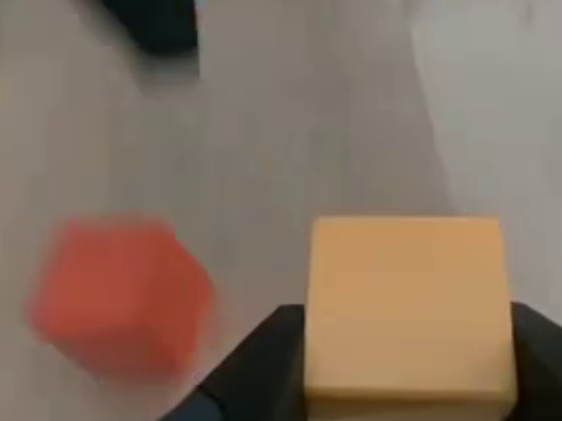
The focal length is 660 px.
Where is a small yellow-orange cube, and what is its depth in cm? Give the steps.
Pixel: (407, 315)
Edges: (305, 318), (510, 318)
Span in pixels = 510 - 305 = 205 px
Physical span: about 3.0 cm
Distance = focal length * physical span / span in pixels = 660 * 3.0 / 205 = 9.7 cm
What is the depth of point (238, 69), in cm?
23.2
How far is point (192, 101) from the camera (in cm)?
22.9
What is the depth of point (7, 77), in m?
0.27
